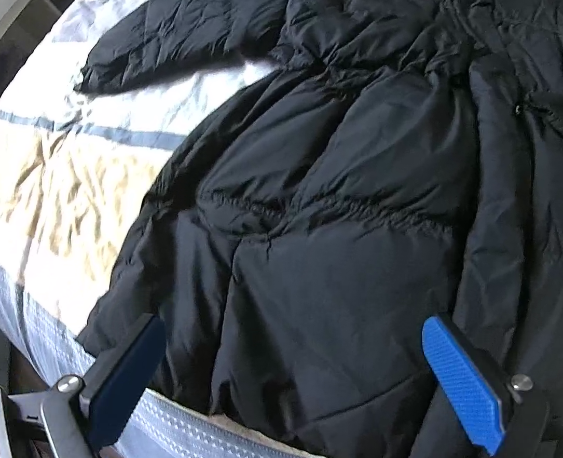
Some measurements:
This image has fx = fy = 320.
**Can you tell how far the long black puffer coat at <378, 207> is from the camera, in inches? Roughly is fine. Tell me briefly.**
8 inches from the camera.

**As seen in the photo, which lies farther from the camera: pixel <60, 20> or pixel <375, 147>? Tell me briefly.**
Pixel <60, 20> lies farther out.

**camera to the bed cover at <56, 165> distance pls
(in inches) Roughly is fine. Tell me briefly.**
The bed cover at <56, 165> sits about 16 inches away.

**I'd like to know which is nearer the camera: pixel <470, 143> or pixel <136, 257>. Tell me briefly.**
Pixel <470, 143> is nearer the lens.

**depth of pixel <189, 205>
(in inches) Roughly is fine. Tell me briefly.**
That's 11 inches.

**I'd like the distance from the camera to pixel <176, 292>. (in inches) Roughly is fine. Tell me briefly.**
The camera is 10 inches from pixel <176, 292>.

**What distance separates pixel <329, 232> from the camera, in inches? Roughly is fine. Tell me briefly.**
It's about 8 inches away.

